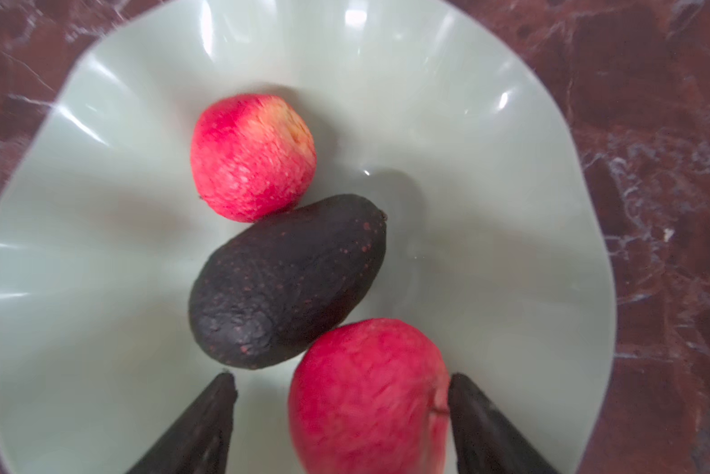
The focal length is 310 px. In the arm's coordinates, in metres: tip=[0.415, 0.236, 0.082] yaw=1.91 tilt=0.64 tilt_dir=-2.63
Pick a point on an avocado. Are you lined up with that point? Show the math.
Avocado: at (287, 278)
Where the gripper would land, going straight down: (335, 386)
Offset right in the image ≈ -0.019 m
Offset up in the image ≈ 0.031 m
Image right, in the arm's axes = (cos(yaw), sin(yaw)) = (cos(1.91), sin(1.91)) = (-0.333, 0.943)
Image up, in the arm's axes = (-sin(yaw), cos(yaw)) = (-0.943, -0.333)
Move = offset right · image right + offset up · image up = -0.019 · (-0.333, 0.943) + 0.031 · (-0.943, -0.333) = (-0.023, -0.028) m
Target = tip + move = (0.415, 0.236) + (-0.023, -0.028) = (0.392, 0.208) m
Length of the move = √((-0.023)² + (-0.028)²) = 0.036 m
Lined up (within 0.02 m)? 0.036 ≥ 0.02, so no
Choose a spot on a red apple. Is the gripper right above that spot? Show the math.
Red apple: at (254, 152)
Where the gripper would land, going straight down: (335, 386)
Offset right in the image ≈ -0.033 m
Offset up in the image ≈ 0.076 m
Image right, in the arm's axes = (cos(yaw), sin(yaw)) = (cos(1.91), sin(1.91)) = (-0.333, 0.943)
Image up, in the arm's axes = (-sin(yaw), cos(yaw)) = (-0.943, -0.333)
Move = offset right · image right + offset up · image up = -0.033 · (-0.333, 0.943) + 0.076 · (-0.943, -0.333) = (-0.061, -0.056) m
Target = tip + move = (0.415, 0.236) + (-0.061, -0.056) = (0.354, 0.180) m
Length of the move = √((-0.061)² + (-0.056)²) = 0.083 m
Lined up (within 0.02 m)? 0.083 ≥ 0.02, so no
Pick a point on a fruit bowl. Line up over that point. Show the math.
Fruit bowl: at (437, 124)
Where the gripper would land, going straight down: (335, 386)
Offset right in the image ≈ 0.042 m
Offset up in the image ≈ 0.091 m
Image right, in the arm's axes = (cos(yaw), sin(yaw)) = (cos(1.91), sin(1.91)) = (-0.333, 0.943)
Image up, in the arm's axes = (-sin(yaw), cos(yaw)) = (-0.943, -0.333)
Move = offset right · image right + offset up · image up = 0.042 · (-0.333, 0.943) + 0.091 · (-0.943, -0.333) = (-0.100, 0.009) m
Target = tip + move = (0.415, 0.236) + (-0.100, 0.009) = (0.315, 0.245) m
Length of the move = √((-0.100)² + 0.009²) = 0.100 m
Lined up to begin with (within 0.02 m)? 0.100 ≥ 0.02, so no
